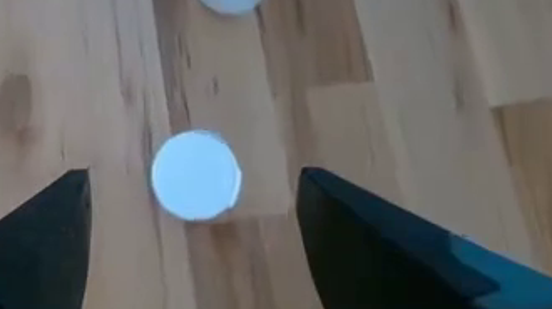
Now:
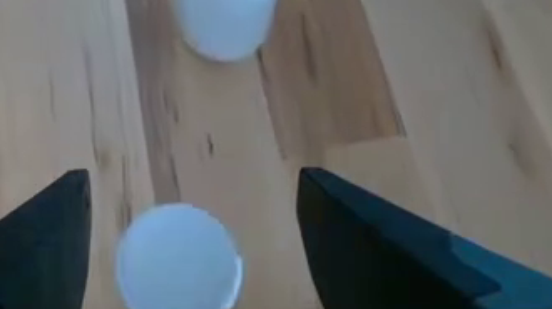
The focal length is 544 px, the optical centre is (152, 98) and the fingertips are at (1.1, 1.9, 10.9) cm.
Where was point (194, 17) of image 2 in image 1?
out of view
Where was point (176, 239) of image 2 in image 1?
[191, 158]
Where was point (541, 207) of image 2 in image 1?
[472, 140]
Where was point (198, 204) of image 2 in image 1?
[206, 129]
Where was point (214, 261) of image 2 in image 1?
[220, 174]
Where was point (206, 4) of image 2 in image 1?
out of view
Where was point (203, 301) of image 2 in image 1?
[210, 201]
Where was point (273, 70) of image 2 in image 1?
[269, 23]
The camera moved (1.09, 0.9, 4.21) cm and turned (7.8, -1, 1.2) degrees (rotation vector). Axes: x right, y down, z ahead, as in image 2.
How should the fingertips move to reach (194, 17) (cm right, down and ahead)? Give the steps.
Match in image 1: out of view, so can't triangulate
Depth by eye ≈ 17.8 cm
Right of the camera = (x - centre x) * depth / focal length = (194 - 152) * 17.8 / 544 = 1.4 cm
Down from the camera = (y - centre y) * depth / focal length = (17 - 98) * 17.8 / 544 = -2.7 cm
From the fingertips = (right, down, depth) - fingertips = (1.4, -2.7, 17.8) - (1.1, 1.9, 10.9) = (0.3, -4.6, 6.9) cm
Between the fingers? no
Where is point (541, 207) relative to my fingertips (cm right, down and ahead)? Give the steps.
Match in image 1: (472, 140)
Lens distortion: small
Without the rotation = (472, 140) rotated by (-7.8, 1, -1.2) degrees = (493, 210)
Parallax in x = 493 - 541 = -48 px
Pixels from centre = 493 - 152 = 341 px
Depth = (focal length * move right - pixels from centre * move ahead) / parallax = (544 * 1.09 - 341 * 4.21) / (-48) = (592.96 - 1435.61) / (-48) = -842.65 / (-48) = 17.6 cm
Right of the camera = (x - centre x) * depth / focal length = (541 - 152) * 17.6 / 544 = 12.6 cm
Down from the camera = (y - centre y) * depth / focal length = (207 - 98) * 17.6 / 544 = 3.5 cm
From the fingertips = (right, down, depth) - fingertips = (12.6, 3.5, 17.6) - (1.1, 1.9, 10.9) = (11.5, 1.6, 6.7) cm
Between the fingers? no
